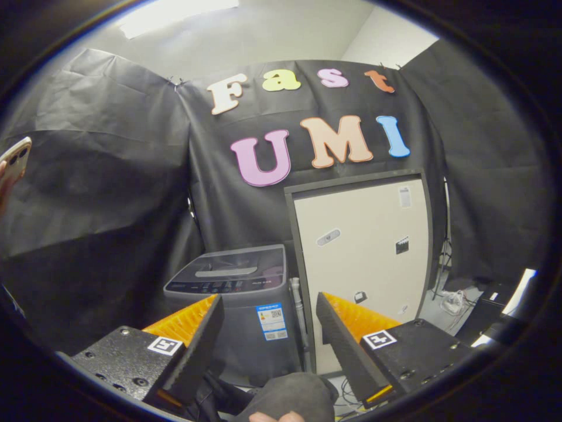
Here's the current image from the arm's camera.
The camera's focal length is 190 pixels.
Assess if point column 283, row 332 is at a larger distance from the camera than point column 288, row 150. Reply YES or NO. NO
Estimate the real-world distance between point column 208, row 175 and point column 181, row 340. Approximately 0.830 m
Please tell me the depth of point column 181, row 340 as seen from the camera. Approximately 0.065 m
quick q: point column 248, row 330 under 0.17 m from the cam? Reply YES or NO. NO
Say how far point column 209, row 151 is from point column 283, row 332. Approximately 0.847 m
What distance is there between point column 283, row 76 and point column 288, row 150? Approximately 0.536 m
